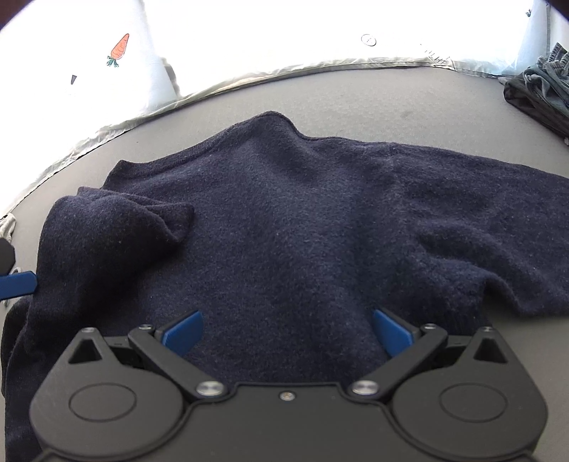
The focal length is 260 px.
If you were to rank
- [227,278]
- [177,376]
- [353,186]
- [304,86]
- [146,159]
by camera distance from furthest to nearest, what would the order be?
[304,86], [146,159], [353,186], [227,278], [177,376]

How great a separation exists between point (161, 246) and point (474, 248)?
235 millimetres

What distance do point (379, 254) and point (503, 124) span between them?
321mm

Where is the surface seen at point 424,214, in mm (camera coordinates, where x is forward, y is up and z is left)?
(176, 23, -97)

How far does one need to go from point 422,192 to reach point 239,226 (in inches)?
5.87

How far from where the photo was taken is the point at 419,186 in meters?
0.193

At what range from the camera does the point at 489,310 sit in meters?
0.140

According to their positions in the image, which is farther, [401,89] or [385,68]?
[385,68]

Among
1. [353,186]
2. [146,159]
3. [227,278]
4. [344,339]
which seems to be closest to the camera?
[344,339]

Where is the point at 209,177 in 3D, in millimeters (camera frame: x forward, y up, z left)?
(252, 70, 82)

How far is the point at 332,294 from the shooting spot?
0.143 m

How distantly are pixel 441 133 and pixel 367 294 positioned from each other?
0.230 meters

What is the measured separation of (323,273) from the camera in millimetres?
151

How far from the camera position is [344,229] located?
0.591 feet

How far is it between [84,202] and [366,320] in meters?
0.227

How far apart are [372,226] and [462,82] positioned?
1.355ft

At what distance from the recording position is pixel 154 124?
0.395 metres

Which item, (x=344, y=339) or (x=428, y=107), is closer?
(x=344, y=339)

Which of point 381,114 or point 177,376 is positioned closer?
point 177,376

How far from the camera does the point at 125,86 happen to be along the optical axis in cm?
35.8

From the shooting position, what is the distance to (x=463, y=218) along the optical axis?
17.7cm

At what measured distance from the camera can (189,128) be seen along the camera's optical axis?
1.147ft

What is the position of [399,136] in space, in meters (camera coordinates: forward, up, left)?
(0.259, 0.122, -0.120)
